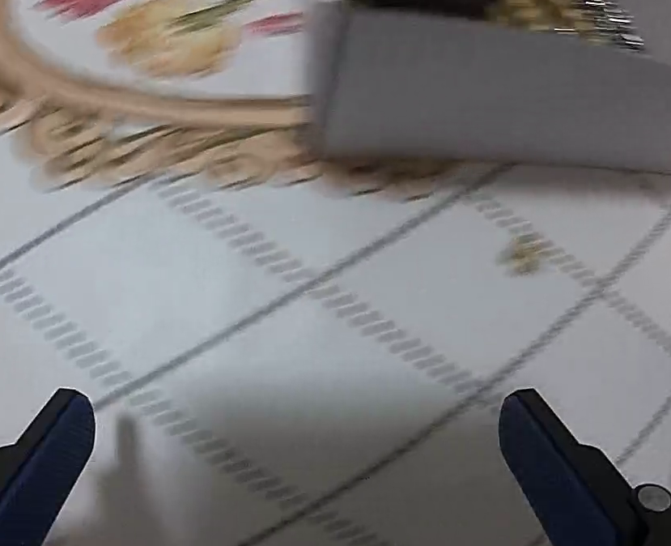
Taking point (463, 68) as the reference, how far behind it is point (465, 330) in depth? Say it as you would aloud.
four centimetres
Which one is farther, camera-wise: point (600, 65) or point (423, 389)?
point (423, 389)
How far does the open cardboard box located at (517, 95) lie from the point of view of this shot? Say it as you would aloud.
thirteen centimetres
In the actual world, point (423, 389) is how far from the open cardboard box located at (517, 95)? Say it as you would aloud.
nine centimetres
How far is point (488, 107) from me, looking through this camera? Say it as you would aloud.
fourteen centimetres
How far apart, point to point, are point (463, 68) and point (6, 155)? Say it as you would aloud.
fifteen centimetres
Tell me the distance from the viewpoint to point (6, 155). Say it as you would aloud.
fifteen centimetres
